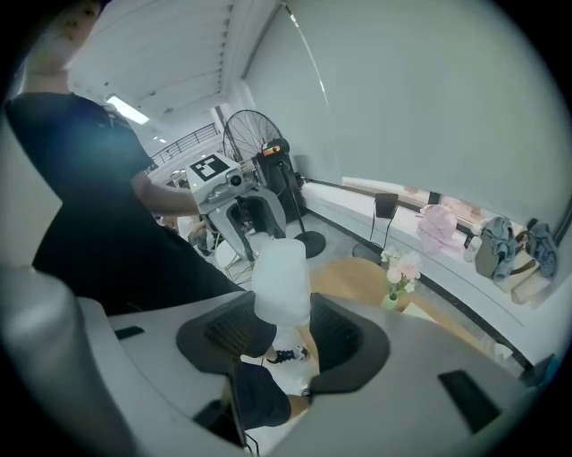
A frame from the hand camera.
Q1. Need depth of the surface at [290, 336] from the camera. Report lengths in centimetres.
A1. Somewhere near 80.7 centimetres.

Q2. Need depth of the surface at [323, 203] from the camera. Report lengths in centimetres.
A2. Somewhere near 152.6 centimetres.

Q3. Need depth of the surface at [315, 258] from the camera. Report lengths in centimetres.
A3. Somewhere near 135.0 centimetres.

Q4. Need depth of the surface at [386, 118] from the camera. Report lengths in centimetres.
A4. Somewhere near 61.0 centimetres.

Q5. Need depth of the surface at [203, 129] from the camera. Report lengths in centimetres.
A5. Somewhere near 477.9 centimetres.

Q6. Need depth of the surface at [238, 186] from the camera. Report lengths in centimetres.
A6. Somewhere near 20.8 centimetres.

